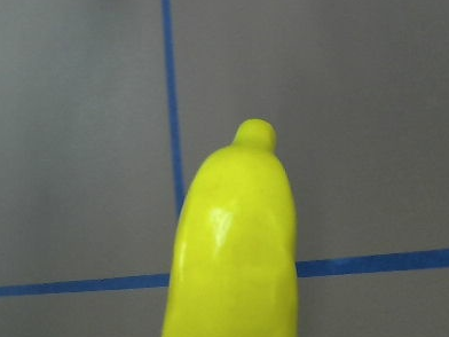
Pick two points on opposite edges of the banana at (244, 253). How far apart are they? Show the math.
Actual size ≈ 3.2 cm
Opposite edges: (174, 253), (293, 253)
Size in pixels = 293 − 174 = 119 px
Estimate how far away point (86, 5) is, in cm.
53.7
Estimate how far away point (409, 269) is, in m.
0.305
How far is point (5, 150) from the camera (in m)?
0.567
